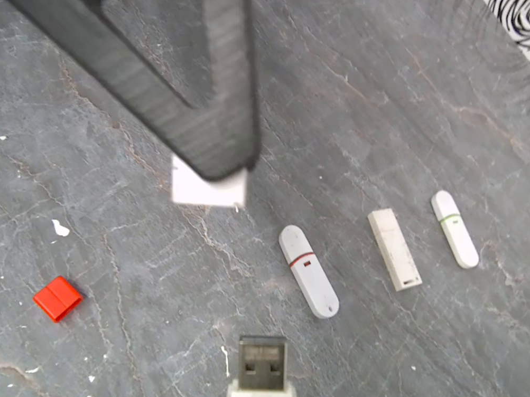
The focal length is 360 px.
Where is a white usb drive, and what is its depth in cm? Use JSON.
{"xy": [313, 281], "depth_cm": 22.4}
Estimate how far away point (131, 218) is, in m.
0.214
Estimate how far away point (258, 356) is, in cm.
8.5
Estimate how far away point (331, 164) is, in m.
0.274
